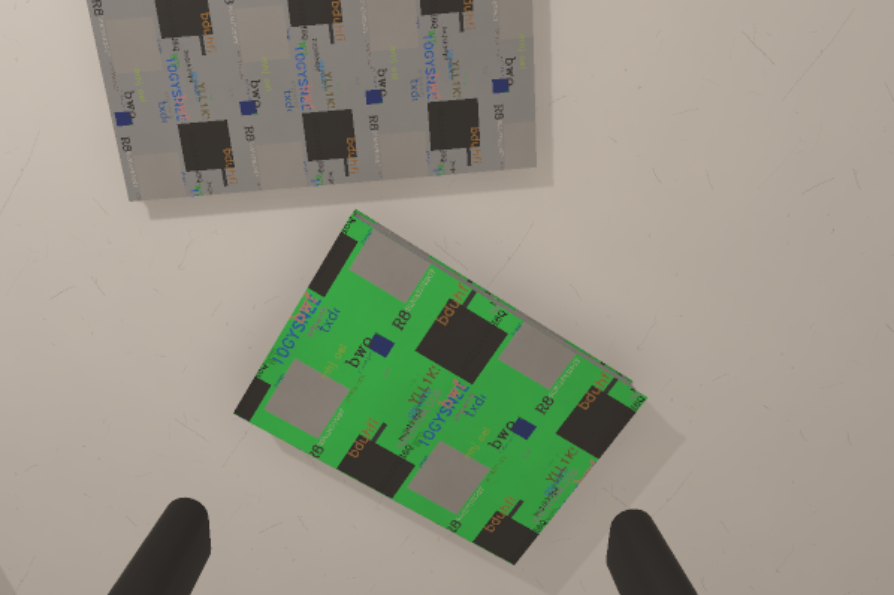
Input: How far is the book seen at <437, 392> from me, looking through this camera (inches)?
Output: 14.4 in.
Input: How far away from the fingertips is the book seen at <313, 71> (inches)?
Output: It measures 10.4 in.
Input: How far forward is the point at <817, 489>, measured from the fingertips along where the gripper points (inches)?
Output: About 9.5 in.
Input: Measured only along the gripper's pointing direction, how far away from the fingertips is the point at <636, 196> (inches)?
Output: 9.4 in in the pointing direction.
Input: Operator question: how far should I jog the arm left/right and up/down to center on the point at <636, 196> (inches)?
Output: 5.0 in to the right and 2.2 in up should do it.
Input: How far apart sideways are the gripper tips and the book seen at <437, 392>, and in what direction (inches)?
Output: My estimate is 0.5 in to the right.
